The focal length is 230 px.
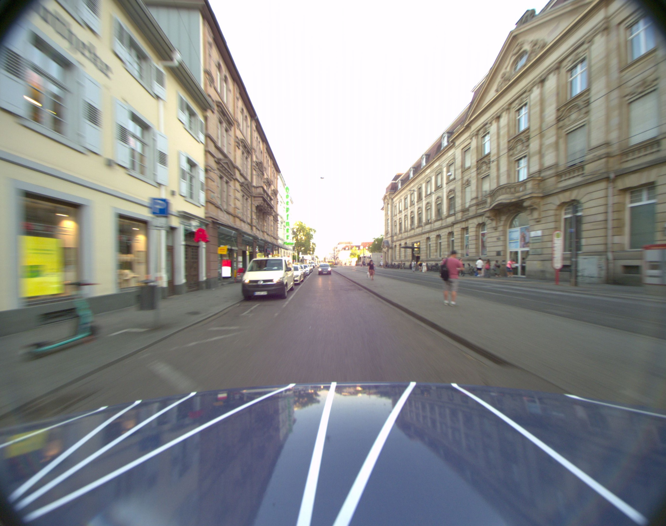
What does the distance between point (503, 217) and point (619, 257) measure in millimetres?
9127

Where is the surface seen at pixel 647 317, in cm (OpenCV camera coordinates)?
(864, 143, 645)

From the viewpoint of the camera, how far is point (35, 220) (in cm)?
724

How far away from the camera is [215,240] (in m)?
13.9

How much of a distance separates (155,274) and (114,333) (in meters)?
4.19

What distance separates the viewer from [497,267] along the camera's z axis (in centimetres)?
2059

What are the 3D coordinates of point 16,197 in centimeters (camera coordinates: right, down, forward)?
(-683, -146, 502)

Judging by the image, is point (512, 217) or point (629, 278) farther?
point (512, 217)

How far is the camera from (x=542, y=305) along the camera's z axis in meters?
8.26

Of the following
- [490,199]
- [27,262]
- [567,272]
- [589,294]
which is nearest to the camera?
[27,262]

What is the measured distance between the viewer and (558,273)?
1611 centimetres

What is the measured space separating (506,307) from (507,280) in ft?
40.2

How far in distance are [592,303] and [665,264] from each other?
340 centimetres

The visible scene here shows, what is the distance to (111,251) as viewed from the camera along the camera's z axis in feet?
24.0

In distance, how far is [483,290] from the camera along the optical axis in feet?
40.6

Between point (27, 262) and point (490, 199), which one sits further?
point (490, 199)

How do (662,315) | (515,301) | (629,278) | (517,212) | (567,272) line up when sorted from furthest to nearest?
1. (517,212)
2. (567,272)
3. (629,278)
4. (515,301)
5. (662,315)

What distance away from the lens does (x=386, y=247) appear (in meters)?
58.8

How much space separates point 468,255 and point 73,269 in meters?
31.4

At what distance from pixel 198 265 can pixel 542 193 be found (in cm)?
2413

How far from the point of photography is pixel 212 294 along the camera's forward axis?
1206cm

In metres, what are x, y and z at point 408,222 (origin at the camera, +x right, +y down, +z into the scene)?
(14.93, -8.73, 47.00)

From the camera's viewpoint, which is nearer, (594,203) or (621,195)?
(621,195)
